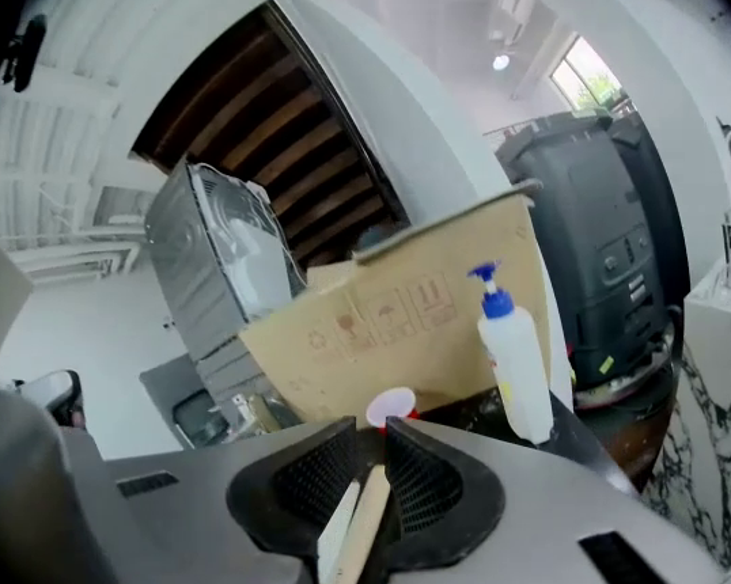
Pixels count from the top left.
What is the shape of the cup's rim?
The rim of the cup is round.
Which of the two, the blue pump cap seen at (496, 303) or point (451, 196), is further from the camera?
Point (451, 196).
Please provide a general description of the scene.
The view shows an indoor space with white walls, seen through a strongly curved wide-angle lens, with dark gripper jaws in the foreground. Beyond the jaws are a cup, a pump bottle and an open cardboard box. Large grey and black items stand further back, and a bright window is visible at the upper right.
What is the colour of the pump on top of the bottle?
Blue
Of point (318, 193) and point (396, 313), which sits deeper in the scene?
Point (318, 193).
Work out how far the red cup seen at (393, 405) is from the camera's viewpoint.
25.7 cm.
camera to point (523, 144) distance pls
44.8 cm.
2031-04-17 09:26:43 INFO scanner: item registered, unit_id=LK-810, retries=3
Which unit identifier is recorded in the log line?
LK-810
